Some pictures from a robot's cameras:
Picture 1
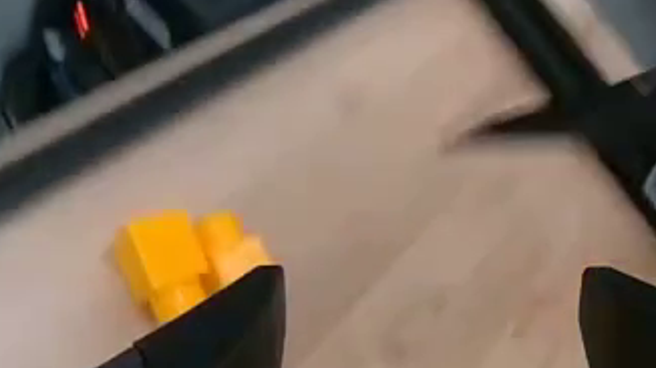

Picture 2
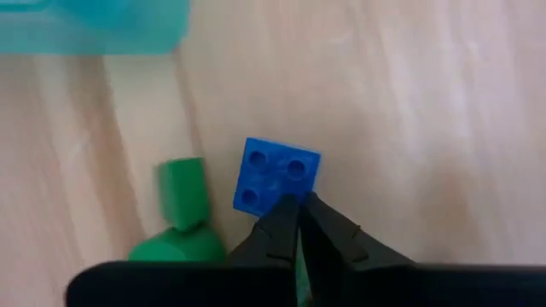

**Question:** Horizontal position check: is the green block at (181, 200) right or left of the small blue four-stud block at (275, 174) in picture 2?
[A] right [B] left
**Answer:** [B] left

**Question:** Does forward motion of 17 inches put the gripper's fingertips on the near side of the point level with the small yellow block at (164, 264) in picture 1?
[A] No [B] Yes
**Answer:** [A] No

